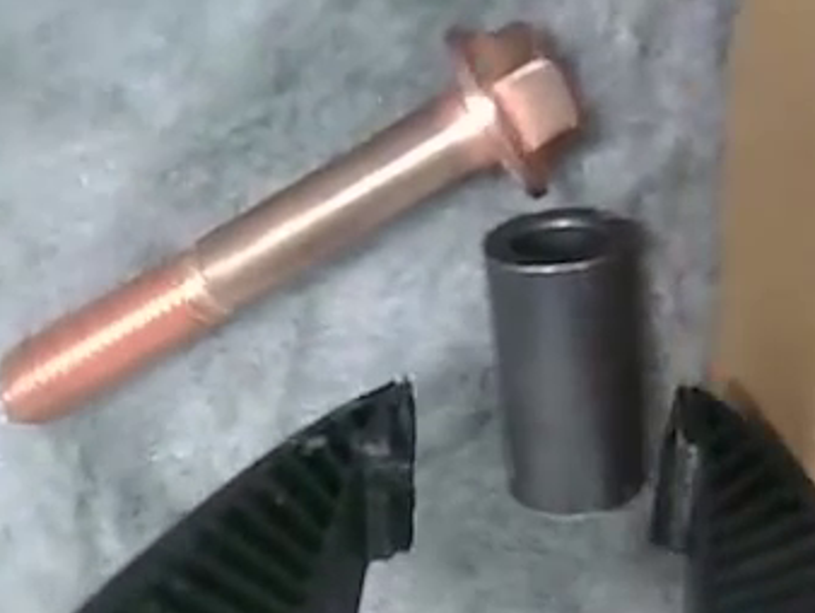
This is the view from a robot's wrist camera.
<question>The sleeve @ (567, 368) width, in inches?</question>
<answer>about 0.7 inches</answer>
<question>Compare the depth of the box @ (808, 30) and the sleeve @ (567, 368); which is closer to the camera?</question>
<answer>the box</answer>
<question>longest dimension the sleeve @ (567, 368)
Answer in inches.</question>
<answer>about 1.4 inches</answer>
<question>If I'm looking through this camera, how far away is the bolt @ (290, 235), in inches?</question>
<answer>about 4.8 inches</answer>
